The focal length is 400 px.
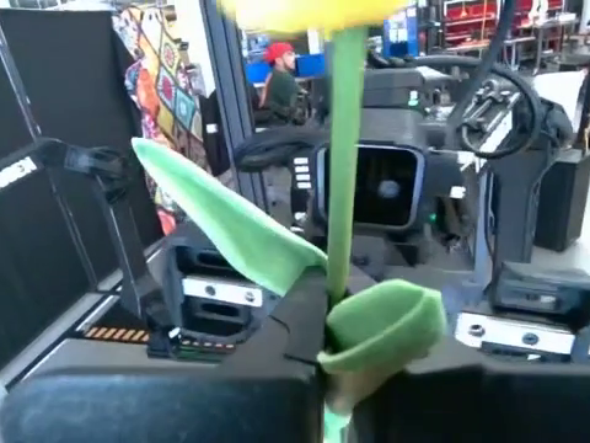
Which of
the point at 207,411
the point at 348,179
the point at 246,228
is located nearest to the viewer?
the point at 207,411

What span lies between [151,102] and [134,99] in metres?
0.138

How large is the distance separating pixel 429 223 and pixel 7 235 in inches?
100.17

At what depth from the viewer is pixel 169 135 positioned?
3.073 meters

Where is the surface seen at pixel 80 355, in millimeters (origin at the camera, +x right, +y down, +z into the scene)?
(-1184, 736, 2155)

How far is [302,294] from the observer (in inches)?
3.35

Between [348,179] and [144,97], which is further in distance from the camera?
[144,97]

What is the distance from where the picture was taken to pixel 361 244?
175mm

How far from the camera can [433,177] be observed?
0.176 metres

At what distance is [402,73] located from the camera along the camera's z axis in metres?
0.215

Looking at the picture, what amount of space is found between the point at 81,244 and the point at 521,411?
2967 millimetres

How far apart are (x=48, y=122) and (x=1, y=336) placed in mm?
1211

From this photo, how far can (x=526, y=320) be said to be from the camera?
165mm

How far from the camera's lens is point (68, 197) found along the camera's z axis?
2.524 metres

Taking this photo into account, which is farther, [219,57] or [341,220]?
[219,57]

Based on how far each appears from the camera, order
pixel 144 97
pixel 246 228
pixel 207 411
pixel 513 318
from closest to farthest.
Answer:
pixel 207 411 → pixel 246 228 → pixel 513 318 → pixel 144 97

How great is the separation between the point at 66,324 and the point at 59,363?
350 millimetres

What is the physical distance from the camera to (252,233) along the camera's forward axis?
11.4 cm

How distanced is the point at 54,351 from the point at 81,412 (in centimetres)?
265.9

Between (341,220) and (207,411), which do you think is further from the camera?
(341,220)

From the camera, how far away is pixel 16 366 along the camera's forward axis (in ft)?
6.724

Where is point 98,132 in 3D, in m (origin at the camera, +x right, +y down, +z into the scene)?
(-1.304, -0.594, 2.594)

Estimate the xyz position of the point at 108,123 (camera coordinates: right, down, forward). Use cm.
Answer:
(-127.2, -66.9, 266.7)
